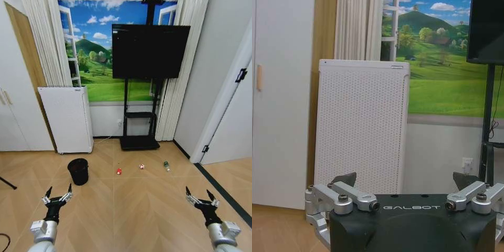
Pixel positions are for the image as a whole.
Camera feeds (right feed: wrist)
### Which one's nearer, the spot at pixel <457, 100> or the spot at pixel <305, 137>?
The spot at pixel <305, 137>, I think.

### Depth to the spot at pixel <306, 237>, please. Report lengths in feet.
Approximately 4.0 ft.

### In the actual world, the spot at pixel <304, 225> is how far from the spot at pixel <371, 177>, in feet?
Straight line: 1.7 ft.

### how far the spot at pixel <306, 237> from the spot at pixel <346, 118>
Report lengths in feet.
About 2.4 ft.

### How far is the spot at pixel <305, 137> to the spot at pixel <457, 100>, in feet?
The distance is about 3.9 ft.

